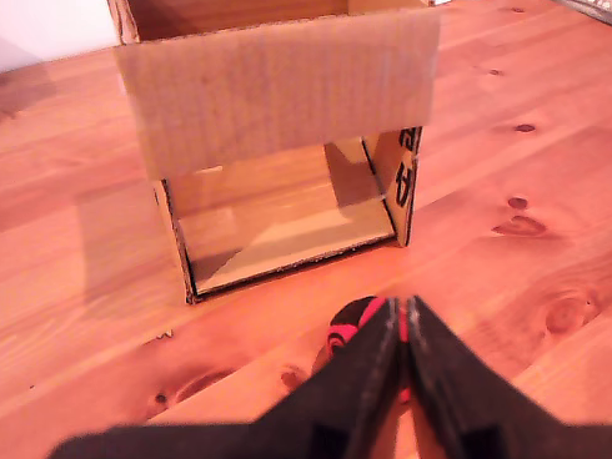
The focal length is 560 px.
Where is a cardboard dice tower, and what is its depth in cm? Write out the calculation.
Pixel: (277, 61)
Endpoints: (137, 133), (436, 53)
Size in the image = sqrt((436 - 137)^2 + (133 - 53)^2) = 310 px
True size ≈ 15.7 cm
Distance from the camera = focal length * true size / size in the image = 560 * 15.7 / 310 = 28.4 cm
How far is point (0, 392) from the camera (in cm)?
30.3
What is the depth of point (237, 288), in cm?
36.4
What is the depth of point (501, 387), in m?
0.09
